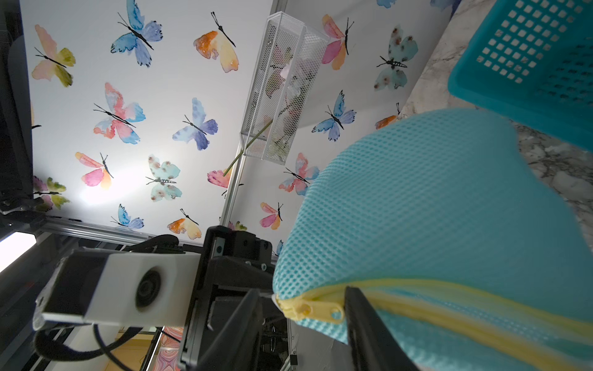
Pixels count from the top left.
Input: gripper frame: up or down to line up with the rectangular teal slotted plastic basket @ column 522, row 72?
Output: You'd move up.
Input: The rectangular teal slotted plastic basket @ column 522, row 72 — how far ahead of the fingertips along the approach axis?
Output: I'd say 10.9 in.
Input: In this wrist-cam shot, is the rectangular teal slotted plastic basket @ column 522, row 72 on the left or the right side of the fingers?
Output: Should be right.
